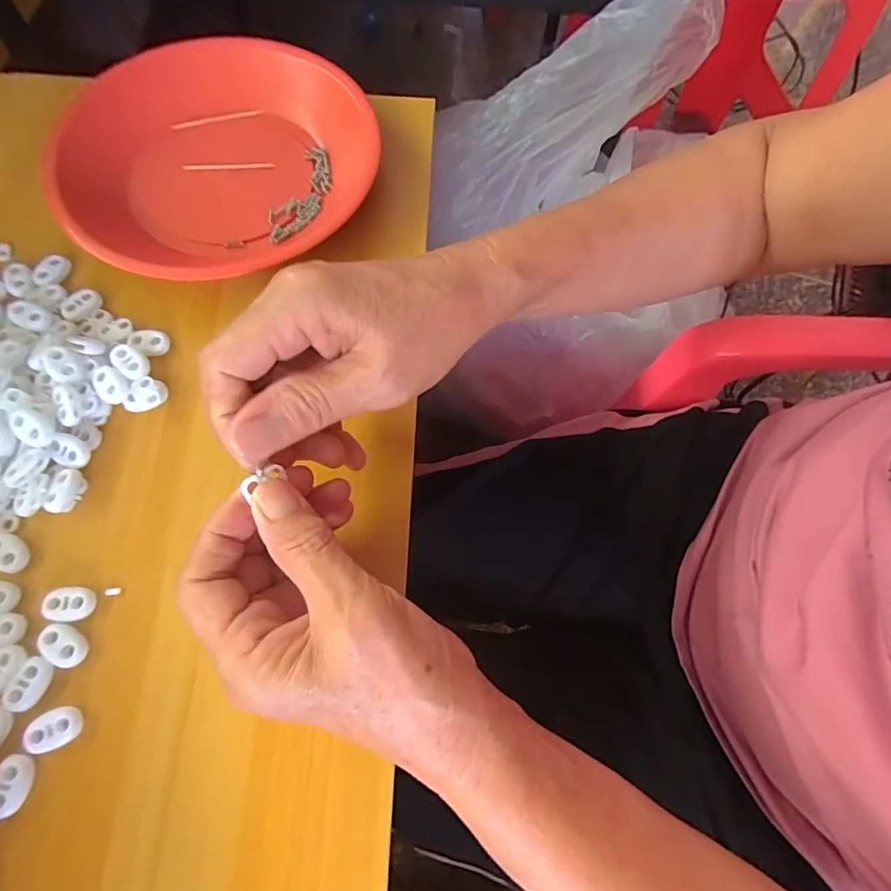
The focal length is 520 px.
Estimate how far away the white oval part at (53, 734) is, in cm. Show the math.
Opposite edges: (22, 746), (83, 715)
Actual span: about 2.9 cm
Span in pixels = sqrt((83 - 22)^2 + (746 - 715)^2) = 68 px
Distance = focal length * actual span / span in pixels = 520 * 2.9 / 68 = 22.2 cm
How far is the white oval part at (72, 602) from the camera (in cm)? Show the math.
Opposite edges: (40, 606), (97, 603)
Actual span: about 2.6 cm
Span in pixels = sqrt((97 - 40)^2 + (606 - 603)^2) = 57 px
Distance = focal length * actual span / span in pixels = 520 * 2.6 / 57 = 23.7 cm
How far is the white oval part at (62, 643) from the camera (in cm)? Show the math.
Opposite edges: (36, 645), (89, 645)
Actual span: about 2.4 cm
Span in pixels = 89 - 36 = 53 px
Distance = focal length * actual span / span in pixels = 520 * 2.4 / 53 = 23.5 cm
